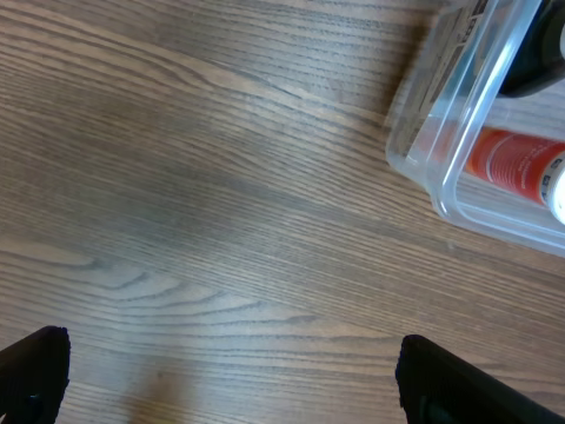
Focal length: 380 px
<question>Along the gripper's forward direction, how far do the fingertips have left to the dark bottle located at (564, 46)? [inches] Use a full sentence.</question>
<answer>The gripper's remaining advance to be level with the dark bottle located at (564, 46) is 4 inches.</answer>
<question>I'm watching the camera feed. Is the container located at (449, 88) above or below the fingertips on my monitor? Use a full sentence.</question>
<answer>In the camera image, the container located at (449, 88) is above the fingertips.</answer>
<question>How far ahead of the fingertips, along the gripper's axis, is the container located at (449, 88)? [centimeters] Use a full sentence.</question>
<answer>Only counting the approach direction, the container located at (449, 88) is forward of the fingertip plane by 14 centimeters.</answer>
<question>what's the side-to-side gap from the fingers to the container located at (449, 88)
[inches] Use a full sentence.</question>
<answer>I need to move sideways to line up with the container located at (449, 88), and the move is 5 inches to the right.</answer>
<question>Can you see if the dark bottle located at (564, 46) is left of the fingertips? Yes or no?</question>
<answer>No</answer>
